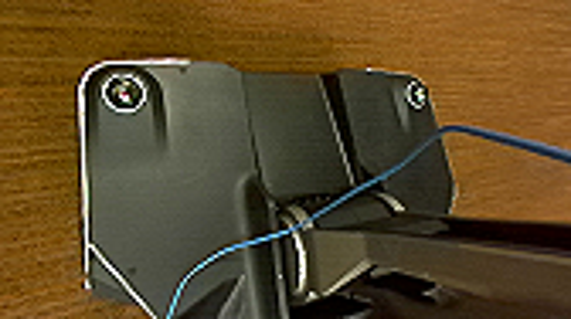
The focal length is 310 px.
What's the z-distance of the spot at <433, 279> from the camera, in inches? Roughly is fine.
9

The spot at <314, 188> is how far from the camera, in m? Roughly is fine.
0.53

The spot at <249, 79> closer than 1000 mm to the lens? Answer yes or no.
Yes

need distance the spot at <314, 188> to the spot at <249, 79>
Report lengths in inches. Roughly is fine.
9

